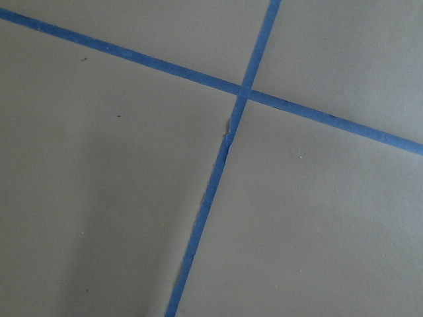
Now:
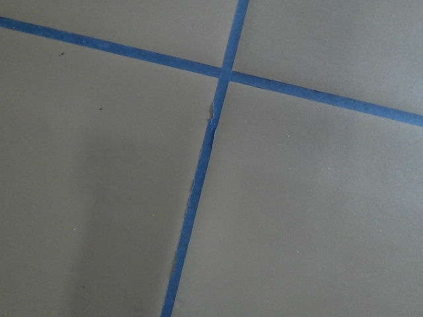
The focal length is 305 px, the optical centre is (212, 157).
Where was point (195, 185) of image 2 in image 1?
[206, 199]
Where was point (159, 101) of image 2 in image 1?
[177, 113]
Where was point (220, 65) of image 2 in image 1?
[240, 83]
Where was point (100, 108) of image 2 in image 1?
[119, 115]
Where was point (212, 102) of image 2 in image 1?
[229, 118]
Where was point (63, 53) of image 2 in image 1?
[86, 58]
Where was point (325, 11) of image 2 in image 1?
[346, 39]
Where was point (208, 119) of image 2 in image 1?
[224, 135]
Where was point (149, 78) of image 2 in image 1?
[169, 90]
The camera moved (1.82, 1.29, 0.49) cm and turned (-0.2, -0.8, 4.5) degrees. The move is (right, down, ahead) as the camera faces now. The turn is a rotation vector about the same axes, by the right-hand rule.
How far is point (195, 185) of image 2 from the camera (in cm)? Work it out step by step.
Match in image 1: (206, 199)
Lens distortion: small
Corrected for the turn = (206, 199) rotated by (0.2, 0.8, -4.5) degrees = (214, 198)
Parallax in x = 214 - 195 = 19 px
Pixels from centre = 214 - 212 = 2 px
Depth = (focal length * move right - pixels from centre * move ahead) / parallax = (305 * 1.82 - 2 * 0.49) / 19 = (555.1 - 0.98) / 19 = 554.12 / 19 = 29.2 cm
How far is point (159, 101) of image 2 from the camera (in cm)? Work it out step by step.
Match in image 1: (177, 113)
Lens distortion: small
Corrected for the turn = (177, 113) rotated by (0.2, 0.8, -4.5) degrees = (178, 115)
Parallax in x = 178 - 159 = 19 px
Pixels from centre = 178 - 212 = -34 px
Depth = (focal length * move right - pixels from centre * move ahead) / parallax = (305 * 1.82 - (-34) * 0.49) / 19 = (555.1 - (-16.66)) / 19 = 571.76 / 19 = 30.1 cm
